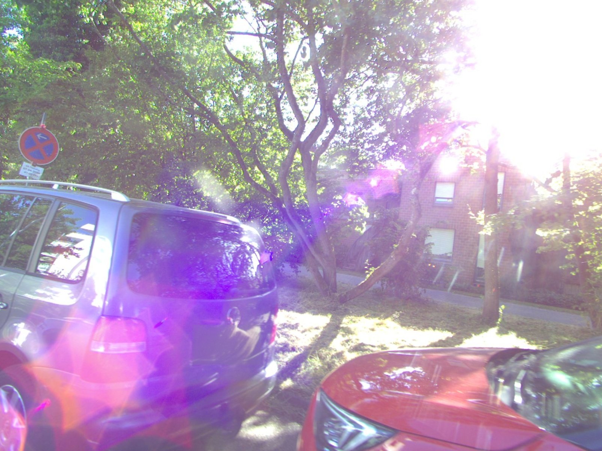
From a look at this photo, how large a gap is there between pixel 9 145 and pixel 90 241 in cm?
1031

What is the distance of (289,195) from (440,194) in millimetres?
13211

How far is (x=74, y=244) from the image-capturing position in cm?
217

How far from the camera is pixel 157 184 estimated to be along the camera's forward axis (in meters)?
7.53

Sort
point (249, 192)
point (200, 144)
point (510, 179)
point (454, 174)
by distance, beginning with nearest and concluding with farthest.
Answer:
point (200, 144) < point (249, 192) < point (510, 179) < point (454, 174)

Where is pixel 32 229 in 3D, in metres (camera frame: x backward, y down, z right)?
(-2.18, 0.02, -1.59)

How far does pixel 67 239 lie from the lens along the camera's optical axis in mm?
2113

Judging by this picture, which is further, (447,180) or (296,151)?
(447,180)

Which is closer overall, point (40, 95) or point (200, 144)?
point (40, 95)

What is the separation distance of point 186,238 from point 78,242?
1.94 ft

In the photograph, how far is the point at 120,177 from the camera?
24.2ft

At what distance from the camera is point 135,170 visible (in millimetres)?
7407

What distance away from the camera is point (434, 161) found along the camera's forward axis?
19.9ft

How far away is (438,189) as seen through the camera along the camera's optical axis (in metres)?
18.9

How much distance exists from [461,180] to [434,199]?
4.80 feet

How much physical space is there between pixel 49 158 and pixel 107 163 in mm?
1013

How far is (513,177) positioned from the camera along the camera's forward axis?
17257 mm

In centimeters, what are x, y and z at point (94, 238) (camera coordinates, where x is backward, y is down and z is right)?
(-190, 6, -107)

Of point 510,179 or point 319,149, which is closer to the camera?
point 319,149

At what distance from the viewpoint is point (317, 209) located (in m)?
7.78

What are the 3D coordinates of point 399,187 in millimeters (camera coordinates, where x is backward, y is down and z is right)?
(-20507, -1984, 5373)

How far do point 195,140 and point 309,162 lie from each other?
2.40 metres

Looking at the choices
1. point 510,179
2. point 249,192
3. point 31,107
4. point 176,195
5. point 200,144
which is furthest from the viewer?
point 510,179
